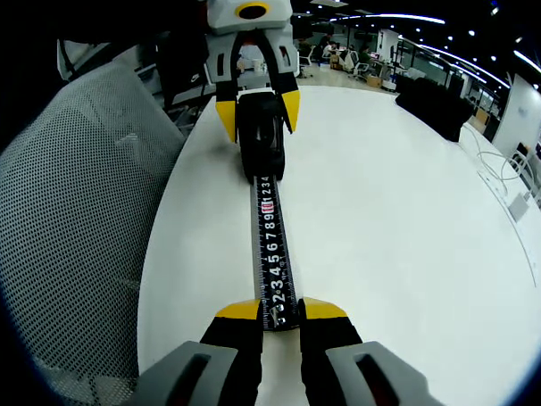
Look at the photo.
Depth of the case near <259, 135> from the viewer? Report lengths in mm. 172 mm.
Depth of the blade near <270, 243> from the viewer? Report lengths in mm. 144 mm.
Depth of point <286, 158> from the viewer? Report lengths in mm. 235 mm.
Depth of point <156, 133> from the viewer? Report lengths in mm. 241 mm.
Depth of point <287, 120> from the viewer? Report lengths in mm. 193 mm.
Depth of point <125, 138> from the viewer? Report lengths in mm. 180 mm.
